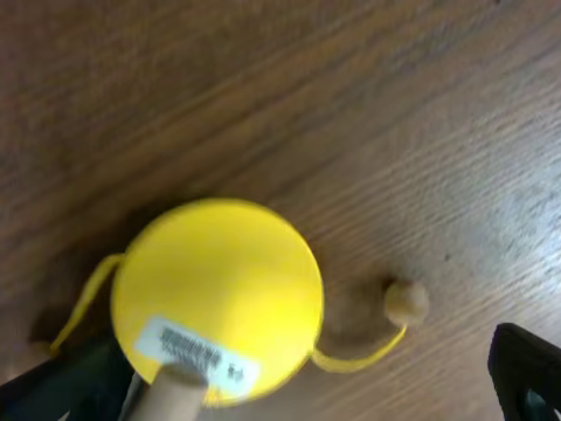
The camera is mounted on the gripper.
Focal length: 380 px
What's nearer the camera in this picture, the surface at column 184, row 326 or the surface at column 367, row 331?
surface at column 184, row 326
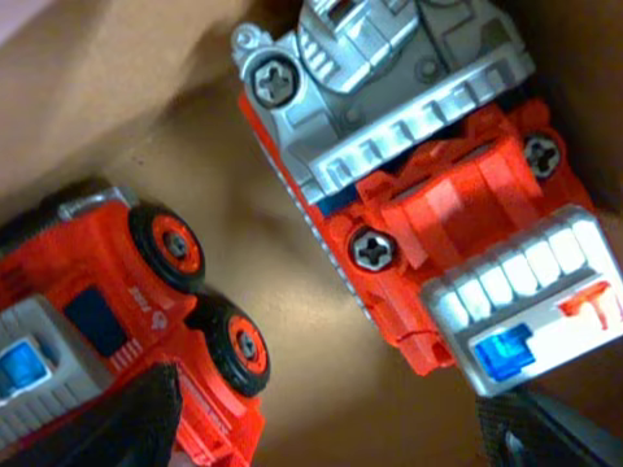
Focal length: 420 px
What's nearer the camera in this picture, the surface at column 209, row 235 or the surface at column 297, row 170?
surface at column 297, row 170
